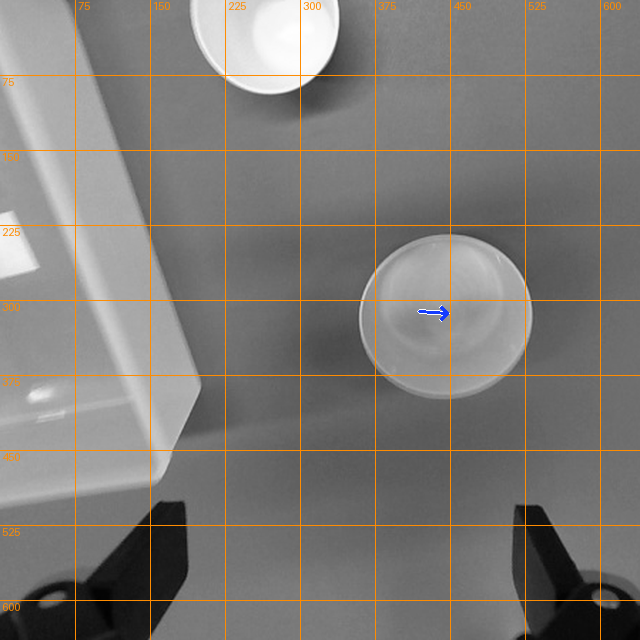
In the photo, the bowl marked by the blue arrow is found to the right of the gripper.
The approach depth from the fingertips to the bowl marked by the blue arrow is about 27 cm.
